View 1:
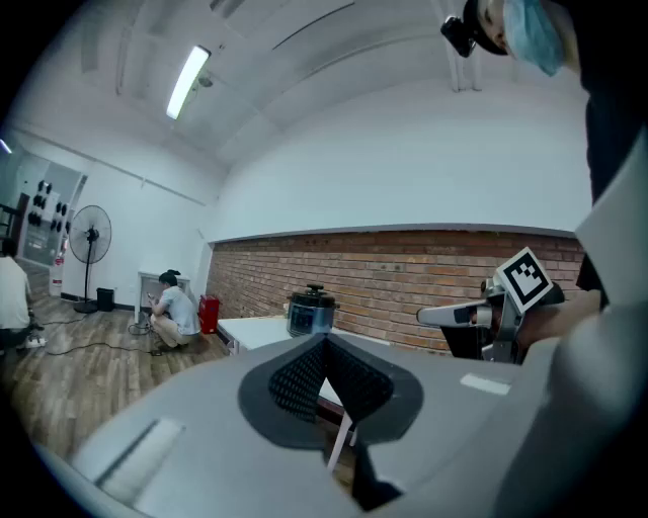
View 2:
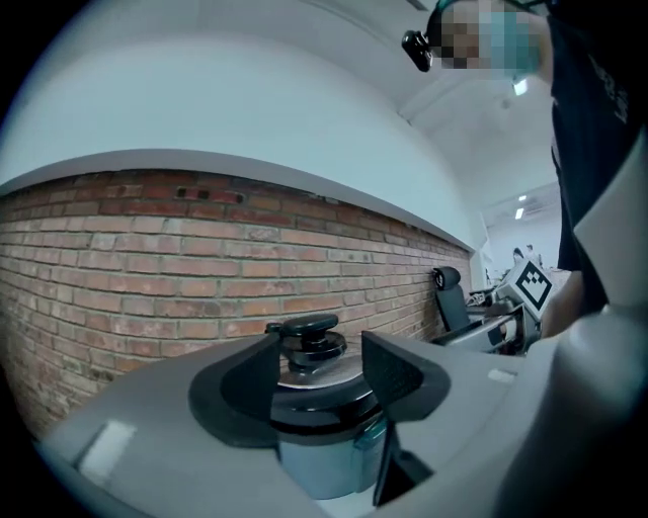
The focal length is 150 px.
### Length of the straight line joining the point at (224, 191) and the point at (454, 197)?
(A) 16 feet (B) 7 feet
(B) 7 feet

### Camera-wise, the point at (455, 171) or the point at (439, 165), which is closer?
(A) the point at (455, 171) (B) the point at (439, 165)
(B) the point at (439, 165)

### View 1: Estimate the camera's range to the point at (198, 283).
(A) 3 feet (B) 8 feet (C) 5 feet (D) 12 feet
(B) 8 feet

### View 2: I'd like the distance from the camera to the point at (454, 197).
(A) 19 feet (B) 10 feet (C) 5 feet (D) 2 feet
(C) 5 feet

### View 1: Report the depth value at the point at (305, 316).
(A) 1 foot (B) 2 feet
(B) 2 feet

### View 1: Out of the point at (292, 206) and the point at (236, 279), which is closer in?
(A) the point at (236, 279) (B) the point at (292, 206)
(B) the point at (292, 206)

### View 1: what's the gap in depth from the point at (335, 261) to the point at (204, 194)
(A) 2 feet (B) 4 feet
(B) 4 feet

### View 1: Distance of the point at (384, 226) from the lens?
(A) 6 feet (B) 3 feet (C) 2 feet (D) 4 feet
(B) 3 feet

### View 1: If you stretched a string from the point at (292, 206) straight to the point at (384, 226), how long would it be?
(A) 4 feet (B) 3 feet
(B) 3 feet

